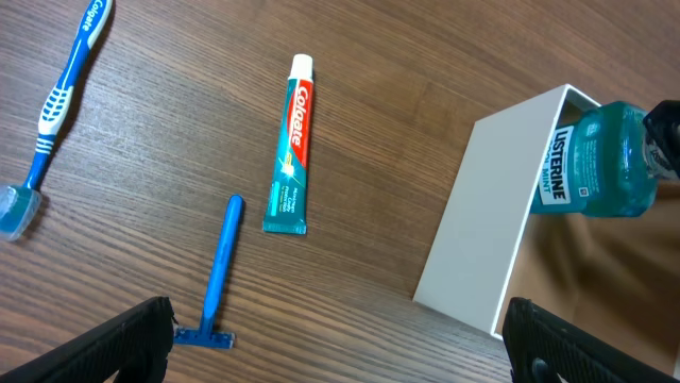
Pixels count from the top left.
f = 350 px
Question: On a slide of this picture viewed from its reverse side, which way from the toothpaste is the blue bottle @ 606,163, right or left?
Answer: left

Question: After rotating the photo 90 degrees counterclockwise, is the blue bottle @ 606,163 higher or lower than the toothpaste?
Answer: higher

